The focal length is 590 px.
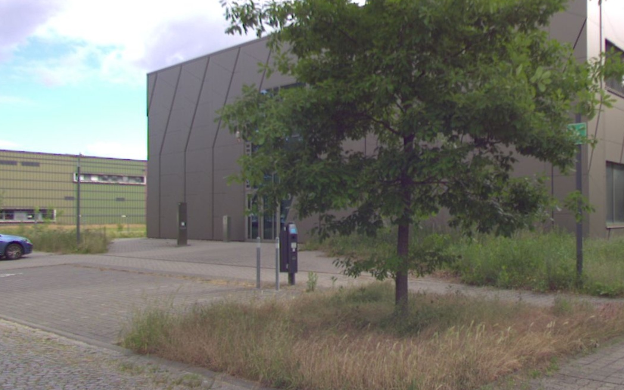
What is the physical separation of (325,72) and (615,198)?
16724 mm

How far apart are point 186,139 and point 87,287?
20.4 metres

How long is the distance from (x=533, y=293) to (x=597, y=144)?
196 inches

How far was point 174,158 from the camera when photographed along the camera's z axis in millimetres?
35492

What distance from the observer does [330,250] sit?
23.0 metres

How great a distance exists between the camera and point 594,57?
6.90 m

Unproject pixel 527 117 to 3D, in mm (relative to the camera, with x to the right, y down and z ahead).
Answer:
(2098, -736, 5609)

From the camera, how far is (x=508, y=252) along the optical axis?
1283cm

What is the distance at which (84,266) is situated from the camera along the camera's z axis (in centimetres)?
2061

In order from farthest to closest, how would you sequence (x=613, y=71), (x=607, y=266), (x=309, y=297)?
(x=607, y=266)
(x=309, y=297)
(x=613, y=71)

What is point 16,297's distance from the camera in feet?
44.3

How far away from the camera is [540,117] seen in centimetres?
545

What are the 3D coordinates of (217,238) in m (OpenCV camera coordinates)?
(-4.91, 2.26, 32.19)

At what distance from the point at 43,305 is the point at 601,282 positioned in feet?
34.7

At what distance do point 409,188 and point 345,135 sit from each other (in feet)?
4.65

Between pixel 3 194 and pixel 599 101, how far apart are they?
89015 mm

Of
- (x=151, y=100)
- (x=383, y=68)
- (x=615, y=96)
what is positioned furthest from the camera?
(x=151, y=100)

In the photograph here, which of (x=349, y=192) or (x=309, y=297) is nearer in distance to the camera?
(x=349, y=192)

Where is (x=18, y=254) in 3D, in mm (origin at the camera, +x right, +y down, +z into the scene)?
(-11214, 2247, 24300)

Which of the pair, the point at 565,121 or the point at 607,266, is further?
the point at 607,266

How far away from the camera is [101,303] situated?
39.8 ft

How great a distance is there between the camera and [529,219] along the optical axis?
721 cm

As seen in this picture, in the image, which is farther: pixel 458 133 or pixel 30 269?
pixel 30 269
